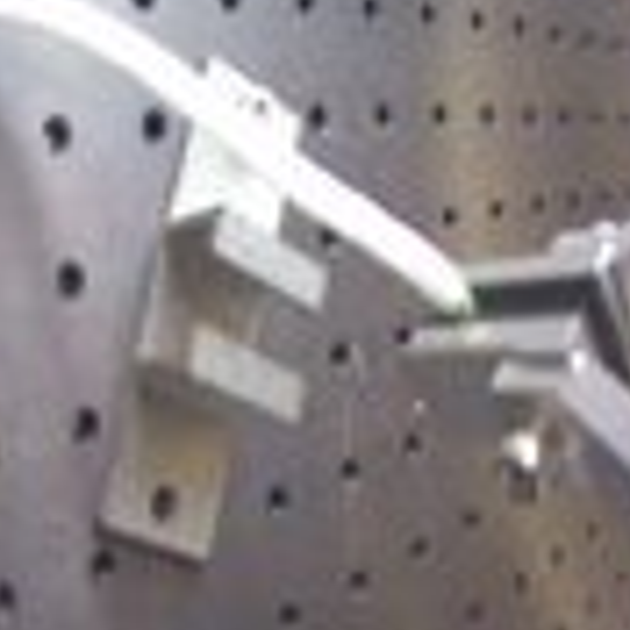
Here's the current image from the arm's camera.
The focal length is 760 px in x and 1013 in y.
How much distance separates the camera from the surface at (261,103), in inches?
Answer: 7.4 inches
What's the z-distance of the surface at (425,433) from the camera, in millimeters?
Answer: 230 millimeters
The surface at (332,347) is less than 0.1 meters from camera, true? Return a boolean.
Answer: false
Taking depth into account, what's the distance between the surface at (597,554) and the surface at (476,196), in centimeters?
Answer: 13.4 centimeters
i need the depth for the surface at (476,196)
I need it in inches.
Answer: 9.7 inches
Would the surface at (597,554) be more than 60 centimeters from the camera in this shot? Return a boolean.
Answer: false
